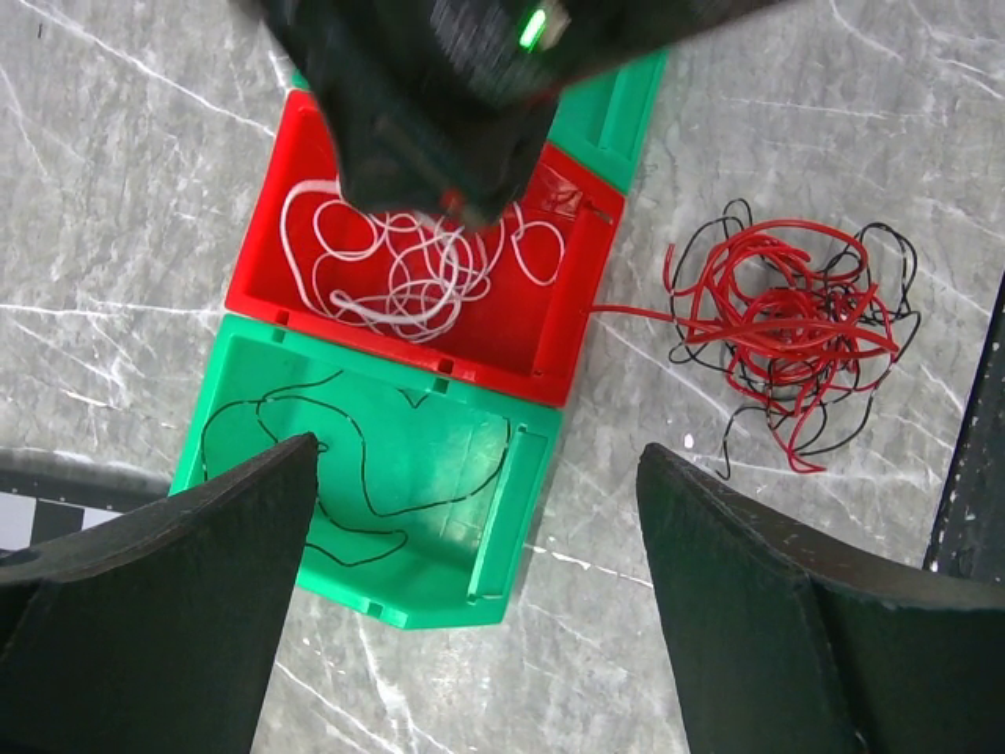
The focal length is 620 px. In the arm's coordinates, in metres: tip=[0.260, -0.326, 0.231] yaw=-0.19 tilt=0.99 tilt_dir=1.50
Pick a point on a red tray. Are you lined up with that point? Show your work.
Red tray: pixel (514, 341)
Spot straight below the gripper: (552, 447)
Error right in the picture ≈ -0.025 m
Error up in the picture ≈ 0.061 m
Picture right, in the arm's axes = (cos(yaw), sin(yaw)) = (cos(-0.19), sin(-0.19)) = (0.982, -0.189)
Picture up, in the arm's axes = (-sin(yaw), cos(yaw)) = (0.189, 0.982)
Move = error right · picture right + error up · picture up = -0.025 · (0.982, -0.189) + 0.061 · (0.189, 0.982) = (-0.013, 0.065) m
Target = tip + move = (0.260, -0.326) + (-0.013, 0.065) = (0.247, -0.261) m
Distance to move = √((-0.013)² + 0.065²) = 0.066 m
Lined up (within 0.02 m)? 0.066 ≥ 0.02, so no
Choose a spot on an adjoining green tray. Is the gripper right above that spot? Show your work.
Adjoining green tray: pixel (410, 439)
Spot straight below the gripper: (552, 447)
Error right in the picture ≈ -0.088 m
Error up in the picture ≈ 0.003 m
Picture right, in the arm's axes = (cos(yaw), sin(yaw)) = (cos(-0.19), sin(-0.19)) = (0.982, -0.189)
Picture up, in the arm's axes = (-sin(yaw), cos(yaw)) = (0.189, 0.982)
Move = error right · picture right + error up · picture up = -0.088 · (0.982, -0.189) + 0.003 · (0.189, 0.982) = (-0.086, 0.020) m
Target = tip + move = (0.260, -0.326) + (-0.086, 0.020) = (0.174, -0.306) m
Distance to move = √((-0.086)² + 0.020²) = 0.088 m
Lined up (within 0.02 m)? 0.088 ≥ 0.02, so no
